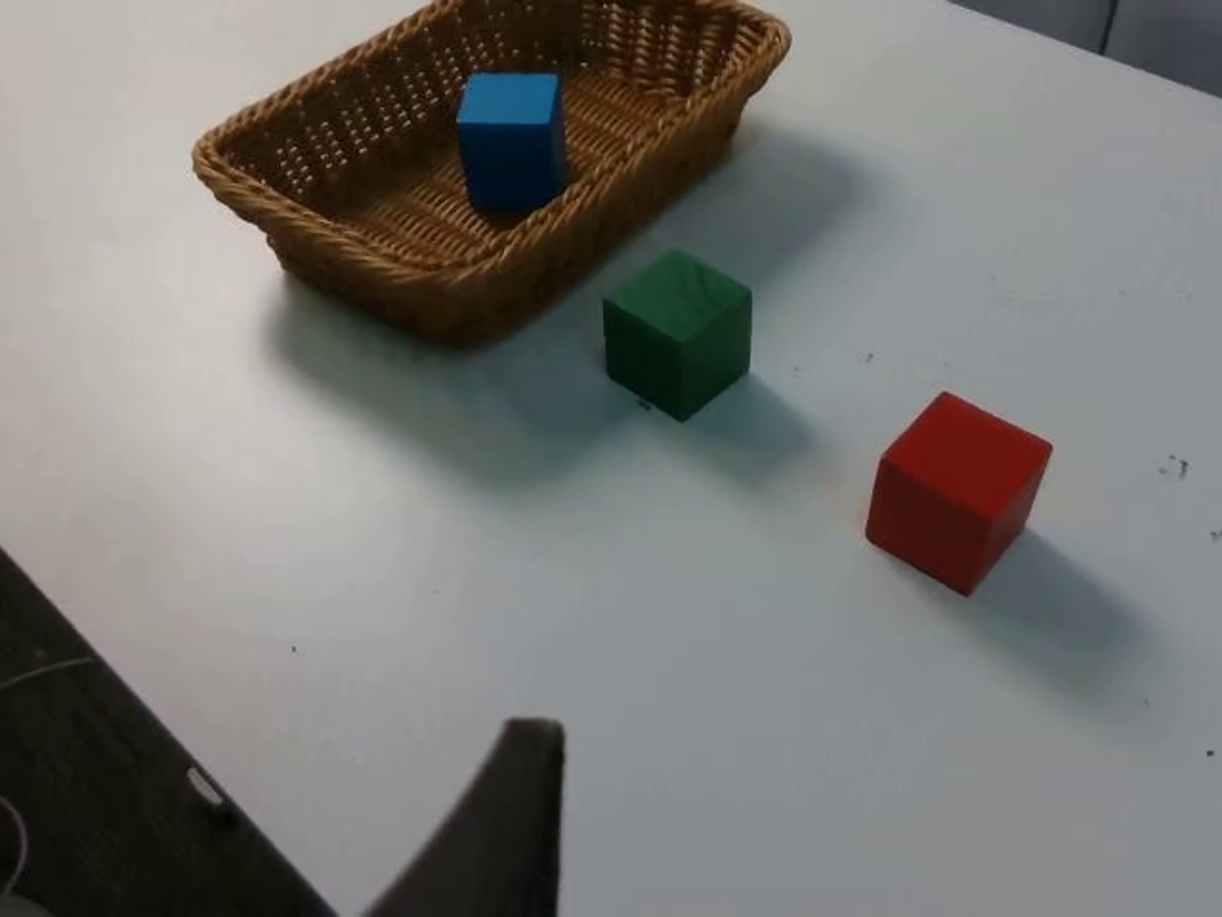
**Question:** Reading the photo left to right like a line of English text, do you come to the basket near (384,266) before or after the photo's centre?
(A) before (B) after
**Answer:** A

**Question:** If the robot turned its wrist camera as little as possible so that the basket near (384,266) just slipped out of view, would it turn left or right?
(A) right (B) left
**Answer:** A

